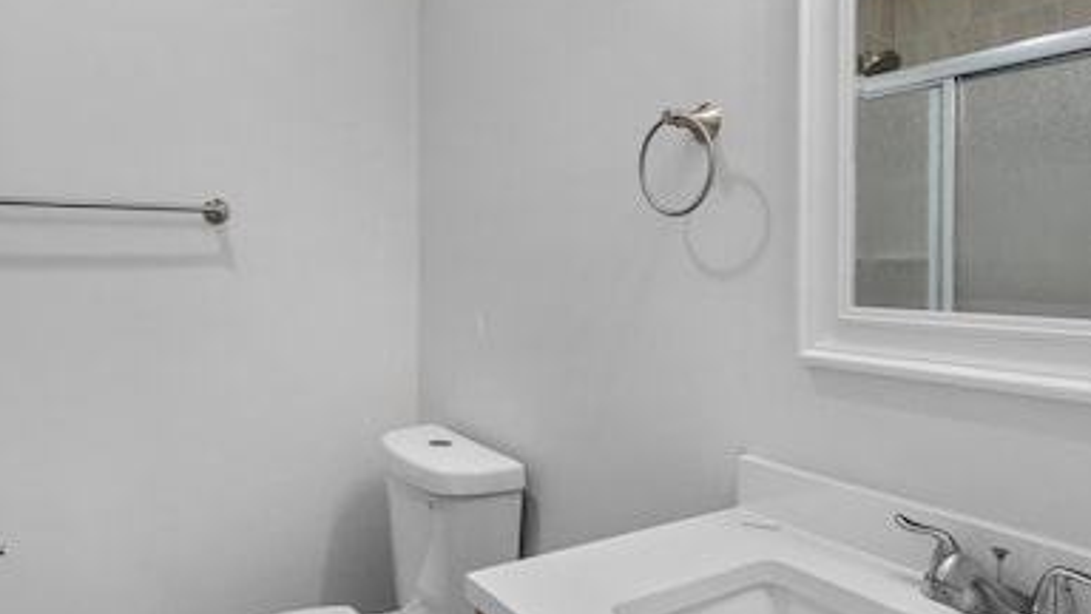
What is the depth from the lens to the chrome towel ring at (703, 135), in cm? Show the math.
Edges: (679, 108), (679, 219)
Real size across the view ≈ 17.2 cm
Apparent size = 219 − 108 = 111 px
Focal length ≈ 750 px
Depth = focal length × real size / apparent size = 750 × 17.2 / 111 = 116.2 cm
